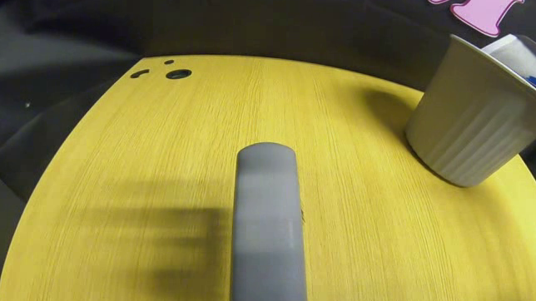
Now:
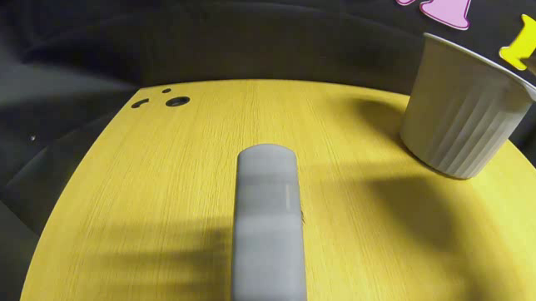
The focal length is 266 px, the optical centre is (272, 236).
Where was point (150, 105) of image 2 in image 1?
[149, 76]
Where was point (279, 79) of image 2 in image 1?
[288, 60]
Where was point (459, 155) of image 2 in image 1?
[466, 162]
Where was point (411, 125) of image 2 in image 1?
[420, 125]
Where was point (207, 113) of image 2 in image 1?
[208, 89]
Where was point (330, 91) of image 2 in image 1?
[339, 78]
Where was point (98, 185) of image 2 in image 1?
[87, 158]
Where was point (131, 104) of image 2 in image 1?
[131, 74]
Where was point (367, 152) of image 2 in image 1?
[369, 146]
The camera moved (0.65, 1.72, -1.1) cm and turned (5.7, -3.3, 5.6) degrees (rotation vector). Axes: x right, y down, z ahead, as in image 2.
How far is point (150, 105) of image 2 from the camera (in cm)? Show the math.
Match in image 1: (149, 76)
Lens distortion: too large to triangulate
Depth ≈ 47.2 cm
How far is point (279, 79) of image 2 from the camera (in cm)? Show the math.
Match in image 1: (288, 60)
Lens distortion: too large to triangulate
Depth ≈ 54.9 cm
